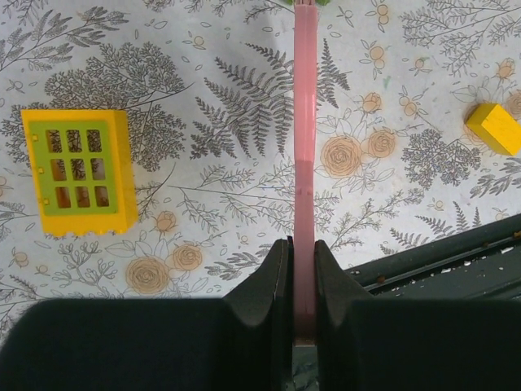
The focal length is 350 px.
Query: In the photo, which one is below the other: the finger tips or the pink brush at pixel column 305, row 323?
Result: the pink brush at pixel column 305, row 323
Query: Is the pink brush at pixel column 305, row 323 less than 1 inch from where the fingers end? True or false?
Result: false
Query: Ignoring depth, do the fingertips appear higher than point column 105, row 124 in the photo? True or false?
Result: false
